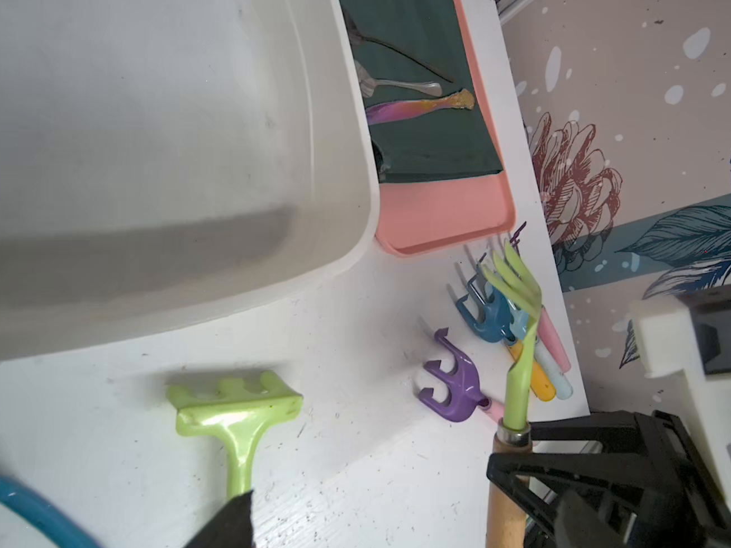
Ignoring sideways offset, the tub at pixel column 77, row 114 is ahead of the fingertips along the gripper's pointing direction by 17.3 cm.
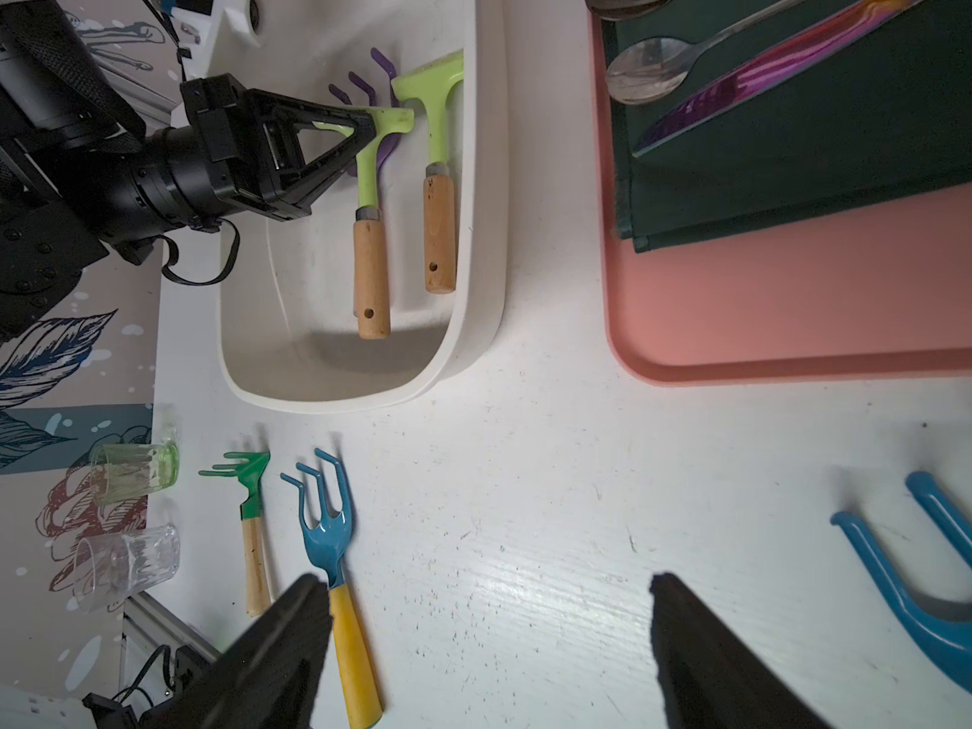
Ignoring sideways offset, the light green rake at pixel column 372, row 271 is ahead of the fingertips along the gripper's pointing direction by 23.8 cm.
